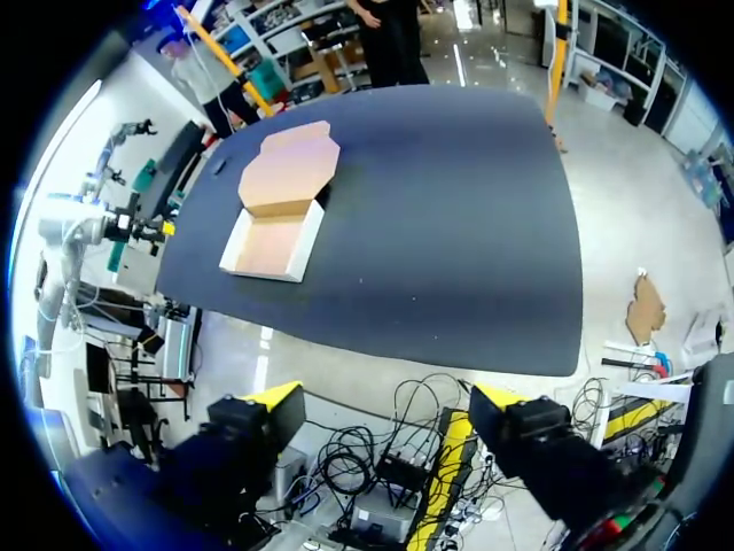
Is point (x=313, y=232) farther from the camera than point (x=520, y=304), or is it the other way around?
point (x=313, y=232)
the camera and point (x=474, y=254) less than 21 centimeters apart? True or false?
False.
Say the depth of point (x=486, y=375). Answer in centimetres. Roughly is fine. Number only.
93
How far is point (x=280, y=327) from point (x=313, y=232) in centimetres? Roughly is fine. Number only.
18
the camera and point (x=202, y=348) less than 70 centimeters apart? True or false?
False.
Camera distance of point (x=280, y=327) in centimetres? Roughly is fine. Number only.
38
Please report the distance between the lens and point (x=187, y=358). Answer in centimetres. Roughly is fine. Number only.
134
